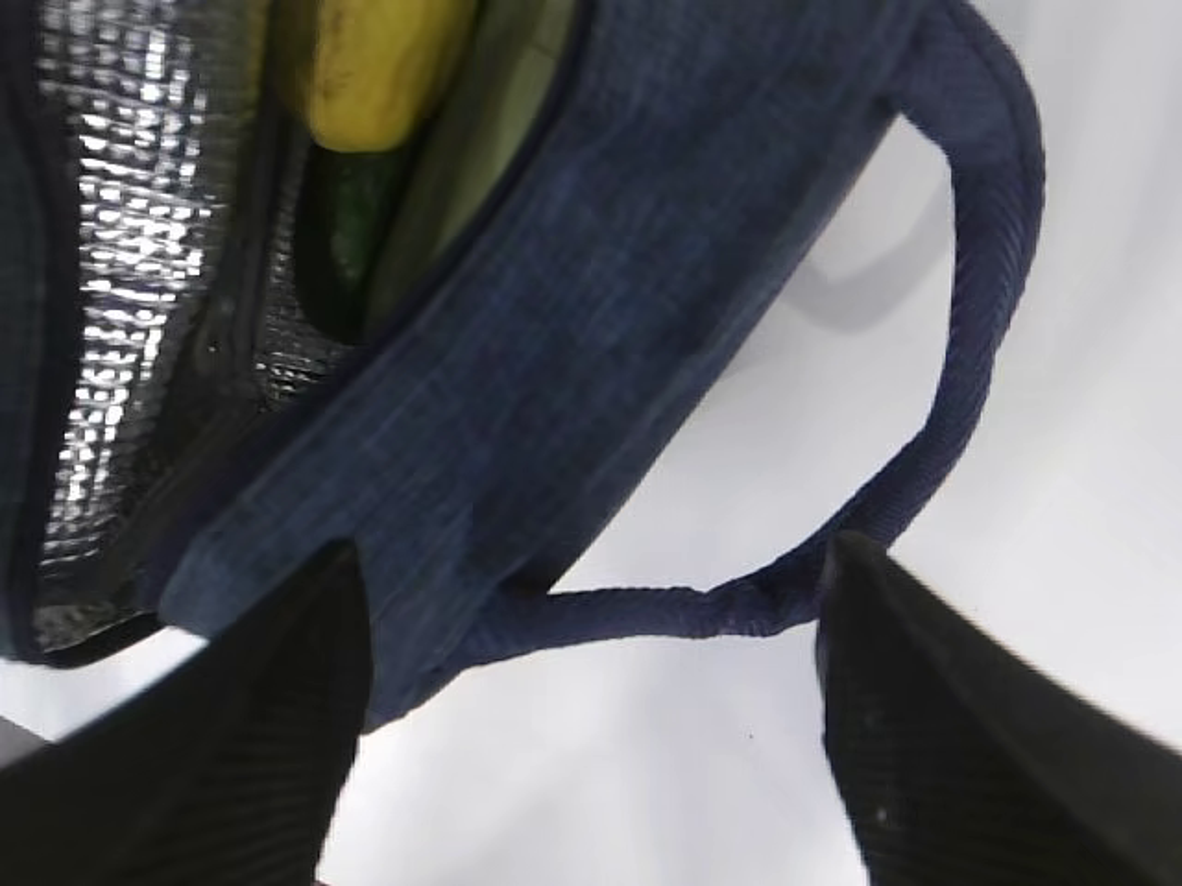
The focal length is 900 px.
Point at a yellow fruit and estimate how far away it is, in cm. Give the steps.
Pixel: (362, 65)
Edge pixels: (276, 76), (449, 76)
Span in the image = 449 − 276 = 173 px
Actual span ≈ 3.2 cm
Distance = focal length × actual span / span in the image = 900 × 3.2 / 173 = 16.6 cm
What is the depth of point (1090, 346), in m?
0.230
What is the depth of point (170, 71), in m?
0.138
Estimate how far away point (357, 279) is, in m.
0.210
